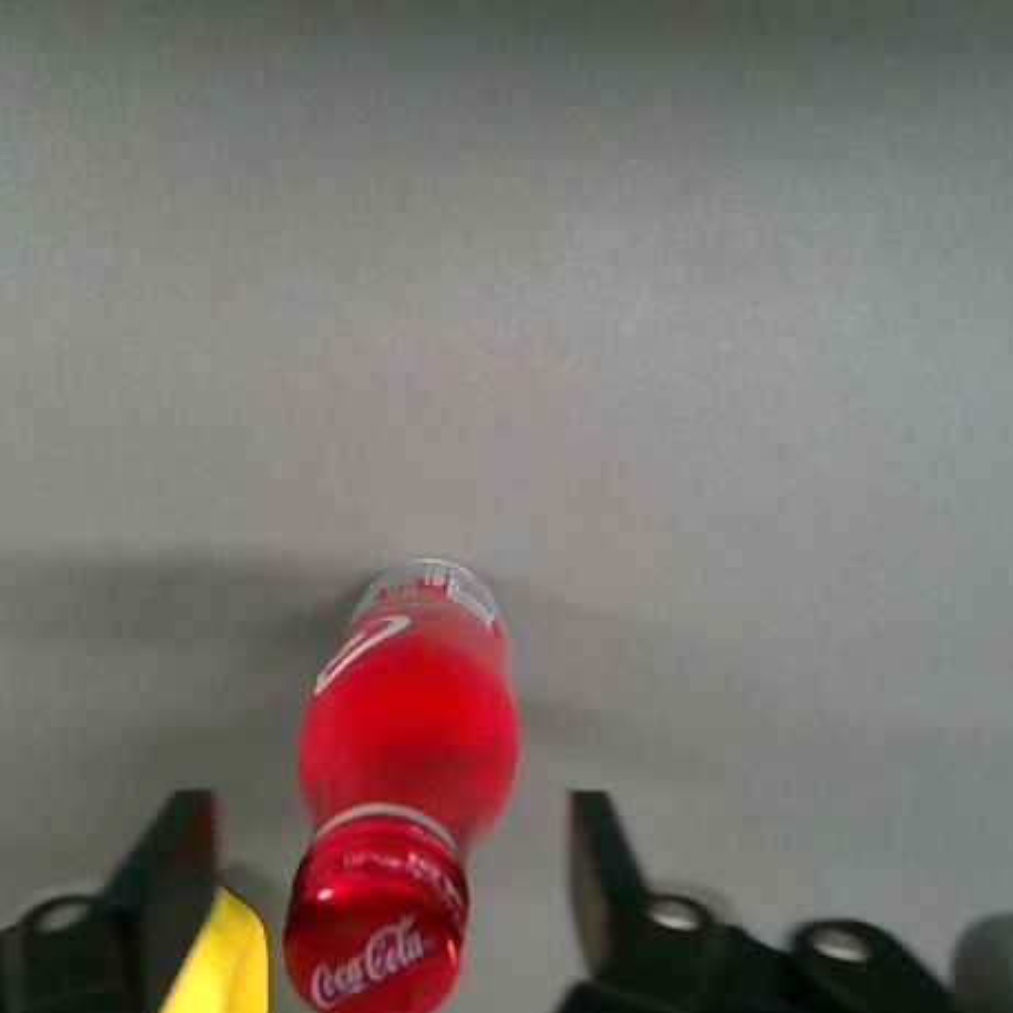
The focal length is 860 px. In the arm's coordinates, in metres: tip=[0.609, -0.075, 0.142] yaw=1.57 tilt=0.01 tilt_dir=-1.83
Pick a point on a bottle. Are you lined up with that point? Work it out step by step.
Bottle: at (406, 765)
Spot straight below the gripper: (380, 826)
Error right in the picture ≈ 0.005 m
Error up in the picture ≈ 0.013 m
Picture right, in the arm's axes = (cos(yaw), sin(yaw)) = (cos(1.57), sin(1.57)) = (0.001, 1.000)
Picture up, in the arm's axes = (-sin(yaw), cos(yaw)) = (-1.000, 0.001)
Move = error right · picture right + error up · picture up = 0.005 · (0.001, 1.000) + 0.013 · (-1.000, 0.001) = (-0.013, 0.005) m
Goal = tip + move = (0.609, -0.075) + (-0.013, 0.005) = (0.596, -0.070) m
Length of the move = √((-0.013)² + 0.005²) = 0.014 m
Lined up (within 0.02 m)? 0.014 < 0.02, so yes
